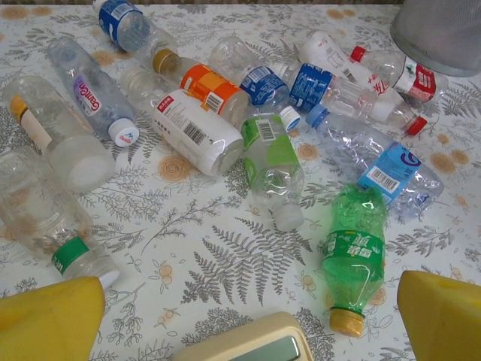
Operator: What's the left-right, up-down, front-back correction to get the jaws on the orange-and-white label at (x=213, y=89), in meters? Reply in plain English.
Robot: 0.042 metres to the left, 0.013 metres up and 0.321 metres forward to get there.
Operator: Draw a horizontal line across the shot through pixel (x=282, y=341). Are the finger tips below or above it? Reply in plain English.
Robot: In the shot, the finger tips are above pixel (x=282, y=341).
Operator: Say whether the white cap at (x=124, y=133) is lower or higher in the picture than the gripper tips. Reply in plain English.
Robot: In the picture, the white cap at (x=124, y=133) appears higher than the gripper tips.
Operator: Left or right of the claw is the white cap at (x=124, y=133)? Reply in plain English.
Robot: My answer: left.
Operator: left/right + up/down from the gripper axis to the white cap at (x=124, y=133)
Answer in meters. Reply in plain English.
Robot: To line the gripper up with the white cap at (x=124, y=133) in its own frame, it should move 0.144 metres to the left and 0.029 metres down.
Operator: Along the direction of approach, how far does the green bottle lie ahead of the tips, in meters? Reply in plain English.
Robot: Around 0.150 metres to go.
